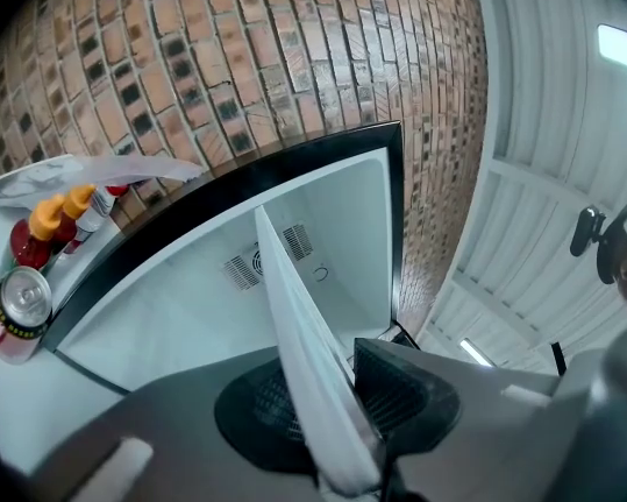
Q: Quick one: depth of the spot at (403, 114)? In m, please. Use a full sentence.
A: The spot at (403, 114) appears at a camera distance of 0.472 m.
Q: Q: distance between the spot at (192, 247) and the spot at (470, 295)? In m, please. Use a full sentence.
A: The vector from the spot at (192, 247) to the spot at (470, 295) has a length of 2.651 m.
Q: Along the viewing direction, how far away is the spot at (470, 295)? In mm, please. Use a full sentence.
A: The range from the camera to the spot at (470, 295) is 1673 mm.
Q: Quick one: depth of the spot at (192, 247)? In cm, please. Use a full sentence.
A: From where the picture was taken, the spot at (192, 247) is about 31.4 cm away.
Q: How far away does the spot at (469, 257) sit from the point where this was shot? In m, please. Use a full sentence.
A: From the viewpoint of this photo, the spot at (469, 257) is 1.679 m away.
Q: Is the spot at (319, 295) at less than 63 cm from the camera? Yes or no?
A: yes
